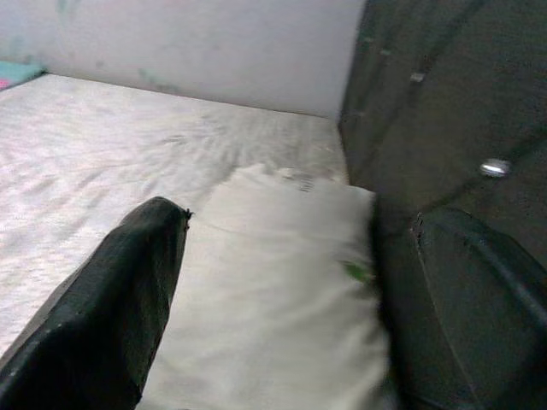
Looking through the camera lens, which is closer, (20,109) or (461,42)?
(461,42)

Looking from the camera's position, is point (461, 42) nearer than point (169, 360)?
No

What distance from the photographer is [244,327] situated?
13.79 inches

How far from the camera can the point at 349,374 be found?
0.335 m

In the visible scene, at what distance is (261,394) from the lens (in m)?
0.297

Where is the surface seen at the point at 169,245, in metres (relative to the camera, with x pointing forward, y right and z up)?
(0.085, -0.025, -0.010)

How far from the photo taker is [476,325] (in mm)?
75

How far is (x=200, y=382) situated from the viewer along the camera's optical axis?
30.5 cm

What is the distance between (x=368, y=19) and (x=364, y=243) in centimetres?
81.5

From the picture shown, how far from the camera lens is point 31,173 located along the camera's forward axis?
81.3cm

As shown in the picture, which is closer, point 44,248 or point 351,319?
point 351,319

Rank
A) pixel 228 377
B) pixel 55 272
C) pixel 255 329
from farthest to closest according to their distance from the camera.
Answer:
1. pixel 55 272
2. pixel 255 329
3. pixel 228 377

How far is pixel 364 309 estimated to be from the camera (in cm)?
41.1

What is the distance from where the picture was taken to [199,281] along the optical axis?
0.409m

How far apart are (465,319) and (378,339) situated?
340mm

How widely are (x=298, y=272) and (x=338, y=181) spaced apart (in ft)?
1.898

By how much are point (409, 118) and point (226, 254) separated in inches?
14.52

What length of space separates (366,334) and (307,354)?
83 mm

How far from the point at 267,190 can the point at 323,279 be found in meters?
0.225

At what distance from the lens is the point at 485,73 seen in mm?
369

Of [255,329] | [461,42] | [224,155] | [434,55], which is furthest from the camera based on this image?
[224,155]

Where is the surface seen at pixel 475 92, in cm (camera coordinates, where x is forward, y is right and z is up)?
(38.1, 22.0, 12.1)

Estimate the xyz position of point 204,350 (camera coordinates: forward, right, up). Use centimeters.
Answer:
(33.1, -6.6, -14.0)
